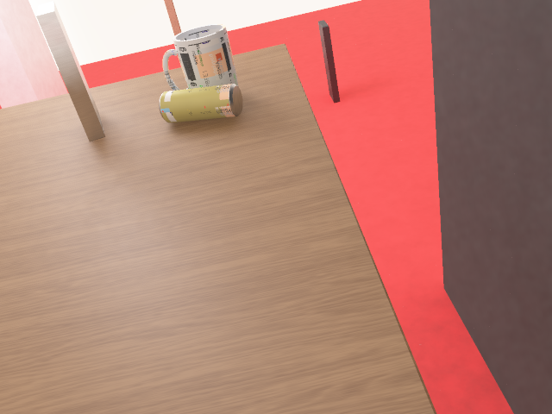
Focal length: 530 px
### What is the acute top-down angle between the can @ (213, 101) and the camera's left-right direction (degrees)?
Roughly 14 degrees.

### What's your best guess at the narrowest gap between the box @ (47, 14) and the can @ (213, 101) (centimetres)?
Roughly 11.1 centimeters.

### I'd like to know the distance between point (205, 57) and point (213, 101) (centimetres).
Roughly 8.4 centimeters.

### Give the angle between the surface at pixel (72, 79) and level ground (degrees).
Roughly 90 degrees.

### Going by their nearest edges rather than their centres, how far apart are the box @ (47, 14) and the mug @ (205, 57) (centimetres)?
Roughly 13.2 centimeters.

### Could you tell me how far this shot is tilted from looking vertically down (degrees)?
Roughly 59 degrees.

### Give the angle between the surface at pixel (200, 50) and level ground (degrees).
Roughly 90 degrees.

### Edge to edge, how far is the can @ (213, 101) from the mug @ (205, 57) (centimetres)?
Roughly 0.8 centimeters.

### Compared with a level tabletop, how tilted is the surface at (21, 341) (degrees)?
Roughly 0 degrees.

